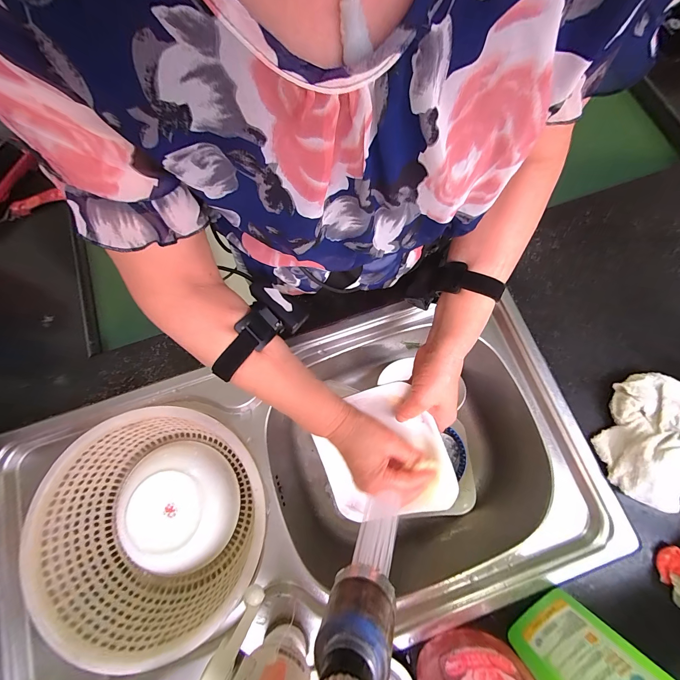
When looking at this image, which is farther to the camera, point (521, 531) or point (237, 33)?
point (521, 531)

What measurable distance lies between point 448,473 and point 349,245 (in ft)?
0.949

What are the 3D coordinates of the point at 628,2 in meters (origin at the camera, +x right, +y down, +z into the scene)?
(0.143, -0.167, 0.150)

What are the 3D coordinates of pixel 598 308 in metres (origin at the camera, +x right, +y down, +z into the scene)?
(0.370, -0.045, 0.441)

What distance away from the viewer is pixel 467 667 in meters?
0.300

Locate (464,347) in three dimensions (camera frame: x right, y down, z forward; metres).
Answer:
(0.139, 0.008, 0.346)

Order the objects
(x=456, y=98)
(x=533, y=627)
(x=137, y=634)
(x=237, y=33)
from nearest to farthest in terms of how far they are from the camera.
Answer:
(x=237, y=33)
(x=456, y=98)
(x=533, y=627)
(x=137, y=634)

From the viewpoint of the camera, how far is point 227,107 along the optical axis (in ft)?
0.535

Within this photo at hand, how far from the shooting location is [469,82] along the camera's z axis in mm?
177

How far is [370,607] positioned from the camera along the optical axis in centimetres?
17.1

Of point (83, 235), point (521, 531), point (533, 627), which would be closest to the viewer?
point (83, 235)

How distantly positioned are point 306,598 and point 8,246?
0.821m

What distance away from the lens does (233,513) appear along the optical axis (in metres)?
0.471

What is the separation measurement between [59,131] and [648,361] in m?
0.624

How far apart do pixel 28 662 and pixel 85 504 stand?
16.0cm

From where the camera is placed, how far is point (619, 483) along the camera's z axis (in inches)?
14.78

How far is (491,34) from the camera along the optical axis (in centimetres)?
15.8

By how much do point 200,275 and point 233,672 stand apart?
347mm

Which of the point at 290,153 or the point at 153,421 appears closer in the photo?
the point at 290,153

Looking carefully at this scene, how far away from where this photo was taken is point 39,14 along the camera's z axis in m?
0.125

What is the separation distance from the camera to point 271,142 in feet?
0.590

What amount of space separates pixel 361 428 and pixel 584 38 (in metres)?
0.331

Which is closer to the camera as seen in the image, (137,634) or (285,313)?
(285,313)
